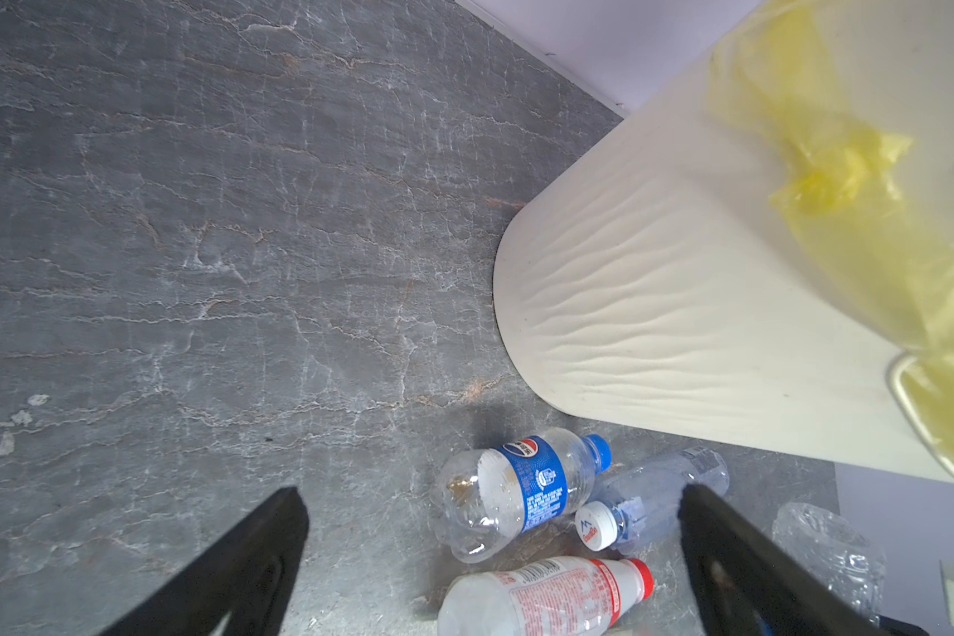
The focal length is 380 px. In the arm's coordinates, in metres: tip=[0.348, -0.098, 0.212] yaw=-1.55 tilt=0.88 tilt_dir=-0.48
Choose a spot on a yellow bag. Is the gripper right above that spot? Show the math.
Yellow bag: at (929, 297)
Going straight down, the gripper lands at: (334, 450)
Error right in the picture ≈ 0.106 m
Error up in the picture ≈ 0.051 m
Picture right, in the arm's axes = (cos(yaw), sin(yaw)) = (cos(-1.55), sin(-1.55)) = (0.021, -1.000)
Picture up, in the arm's axes = (-sin(yaw), cos(yaw)) = (1.000, 0.021)
Move = error right · picture right + error up · picture up = 0.106 · (0.021, -1.000) + 0.051 · (1.000, 0.021) = (0.053, -0.105) m
New position = tip + move = (0.348, -0.098) + (0.053, -0.105) = (0.401, -0.203) m
Length of the move = √(0.053² + (-0.105)²) = 0.118 m
Lined up (within 0.02 m)? 0.118 ≥ 0.02, so no
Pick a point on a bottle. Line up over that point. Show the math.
Bottle: at (504, 488)
Going straight down, the gripper lands at: (334, 450)
Error right in the picture ≈ 0.100 m
Error up in the picture ≈ -0.023 m
Picture right, in the arm's axes = (cos(yaw), sin(yaw)) = (cos(-1.55), sin(-1.55)) = (0.021, -1.000)
Picture up, in the arm's axes = (-sin(yaw), cos(yaw)) = (1.000, 0.021)
Move = error right · picture right + error up · picture up = 0.100 · (0.021, -1.000) + (-0.023) · (1.000, 0.021) = (-0.021, -0.100) m
New position = tip + move = (0.348, -0.098) + (-0.021, -0.100) = (0.327, -0.198) m
Length of the move = √((-0.021)² + (-0.100)²) = 0.102 m
Lined up to begin with (within 0.02 m)? 0.102 ≥ 0.02, so no
